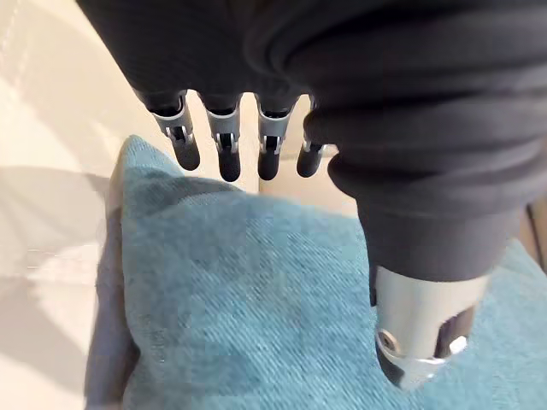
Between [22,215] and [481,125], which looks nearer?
[481,125]

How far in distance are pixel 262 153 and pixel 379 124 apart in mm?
101

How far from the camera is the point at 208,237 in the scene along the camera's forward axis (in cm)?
14.3

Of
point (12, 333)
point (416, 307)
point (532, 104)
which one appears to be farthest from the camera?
point (12, 333)

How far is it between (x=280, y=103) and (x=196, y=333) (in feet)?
0.359

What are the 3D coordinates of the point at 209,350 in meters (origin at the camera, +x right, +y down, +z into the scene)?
(-0.032, 0.063, 0.117)

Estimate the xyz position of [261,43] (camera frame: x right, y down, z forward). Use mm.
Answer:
(-4, -38, 59)

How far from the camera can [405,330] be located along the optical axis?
0.073 metres

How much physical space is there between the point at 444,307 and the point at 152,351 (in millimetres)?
126

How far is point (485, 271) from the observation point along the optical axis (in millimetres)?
60

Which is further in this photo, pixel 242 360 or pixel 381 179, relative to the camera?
pixel 242 360

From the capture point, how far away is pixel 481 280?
2.42 inches

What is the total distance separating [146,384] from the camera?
0.124 meters

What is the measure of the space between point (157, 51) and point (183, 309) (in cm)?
10.6

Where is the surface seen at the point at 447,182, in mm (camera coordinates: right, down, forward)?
(33, -6, 52)

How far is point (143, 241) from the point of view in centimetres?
14.1

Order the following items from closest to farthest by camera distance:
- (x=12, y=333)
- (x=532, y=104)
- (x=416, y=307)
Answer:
1. (x=532, y=104)
2. (x=416, y=307)
3. (x=12, y=333)

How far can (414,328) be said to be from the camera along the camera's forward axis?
2.81 inches

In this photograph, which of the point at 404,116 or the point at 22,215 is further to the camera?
the point at 22,215

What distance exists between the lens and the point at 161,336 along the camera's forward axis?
124 millimetres

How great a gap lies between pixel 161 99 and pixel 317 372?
0.434 ft

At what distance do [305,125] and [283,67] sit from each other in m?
0.014

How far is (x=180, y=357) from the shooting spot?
11.9cm
